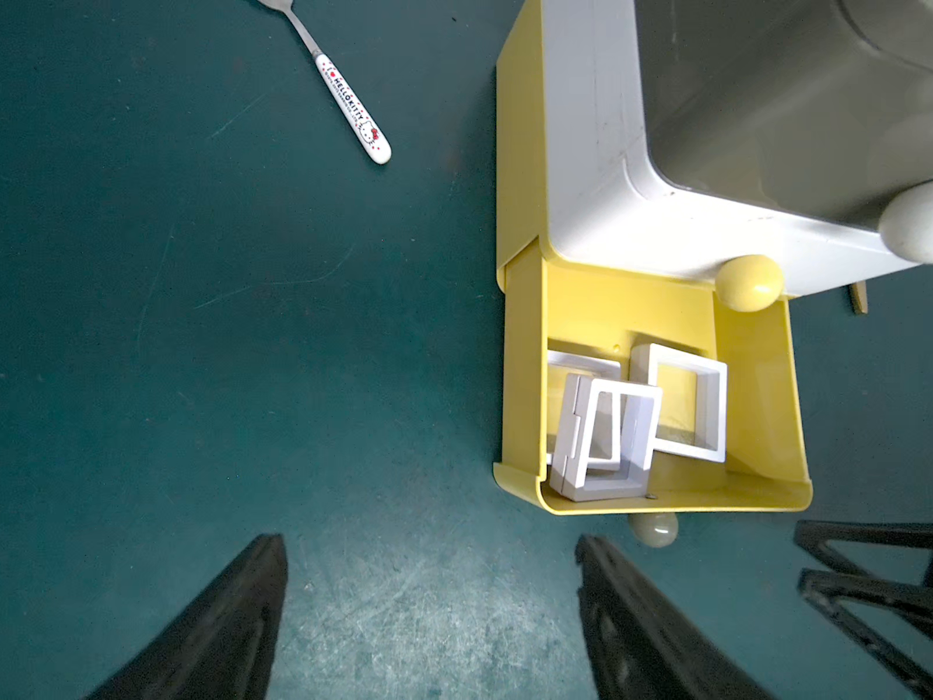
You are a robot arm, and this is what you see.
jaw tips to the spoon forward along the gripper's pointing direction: 237 millimetres
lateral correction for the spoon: Left
